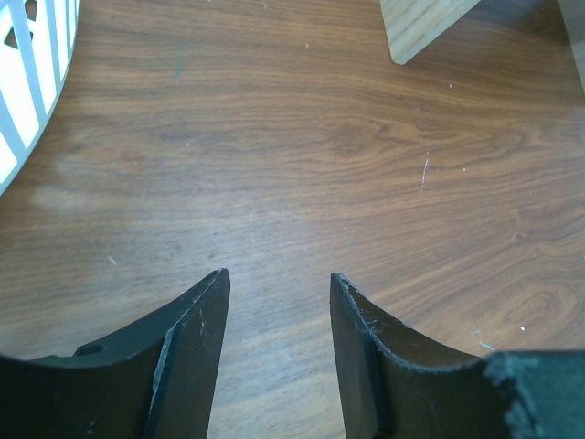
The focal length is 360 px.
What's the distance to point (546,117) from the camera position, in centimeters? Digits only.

47.1

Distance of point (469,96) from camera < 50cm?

yes

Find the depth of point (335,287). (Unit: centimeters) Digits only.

12.9

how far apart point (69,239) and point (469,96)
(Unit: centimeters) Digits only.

41.4

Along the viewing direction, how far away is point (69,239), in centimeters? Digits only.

20.5

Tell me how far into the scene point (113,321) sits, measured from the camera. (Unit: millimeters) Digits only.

207

